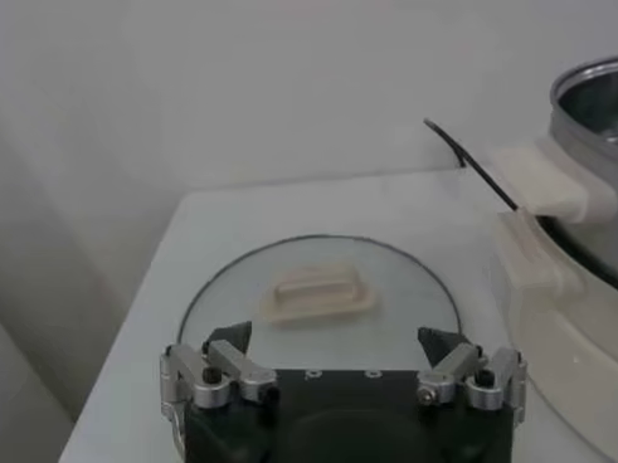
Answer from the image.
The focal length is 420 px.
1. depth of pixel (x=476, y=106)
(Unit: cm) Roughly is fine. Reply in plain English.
Pixel (x=476, y=106) lies at roughly 60 cm from the camera.
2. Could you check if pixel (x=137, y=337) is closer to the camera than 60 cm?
Yes
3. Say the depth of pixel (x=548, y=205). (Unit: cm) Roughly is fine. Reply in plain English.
Pixel (x=548, y=205) is at a depth of 23 cm.
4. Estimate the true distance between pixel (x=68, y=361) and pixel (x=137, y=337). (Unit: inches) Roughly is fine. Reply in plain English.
The Euclidean distance from pixel (x=68, y=361) to pixel (x=137, y=337) measures 22 in.
